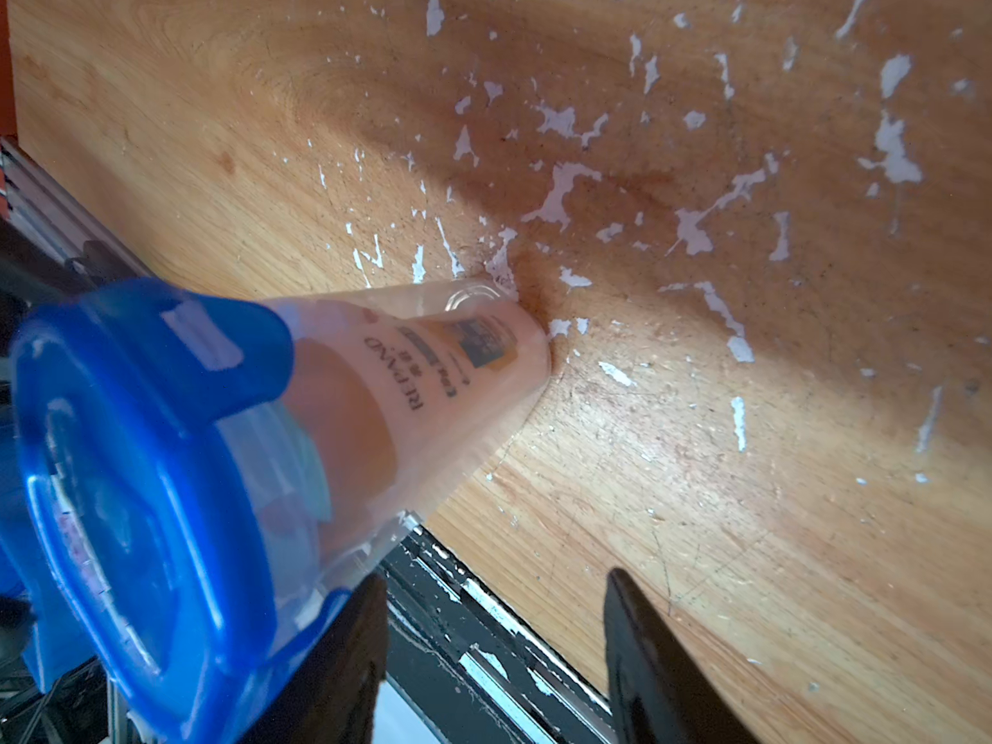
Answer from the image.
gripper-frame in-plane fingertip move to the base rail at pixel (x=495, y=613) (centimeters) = 0.3 left, 14.2 down
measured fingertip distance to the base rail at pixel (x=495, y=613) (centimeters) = 16.9
